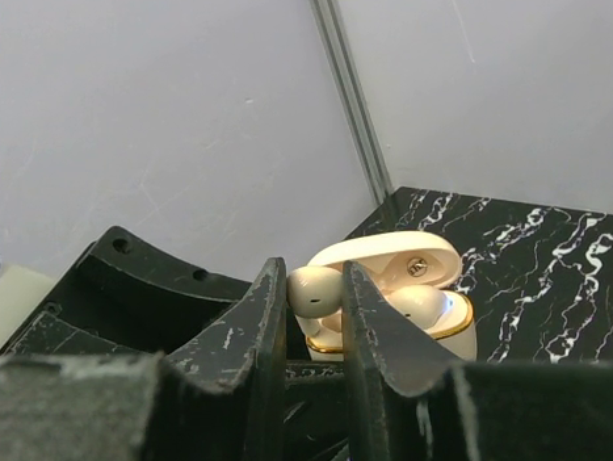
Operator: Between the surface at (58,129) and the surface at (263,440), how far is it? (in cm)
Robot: 60.5 cm
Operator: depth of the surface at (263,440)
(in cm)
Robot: 6.8 cm
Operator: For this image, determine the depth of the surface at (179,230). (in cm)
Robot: 71.2 cm
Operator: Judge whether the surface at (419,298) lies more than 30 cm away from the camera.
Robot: no
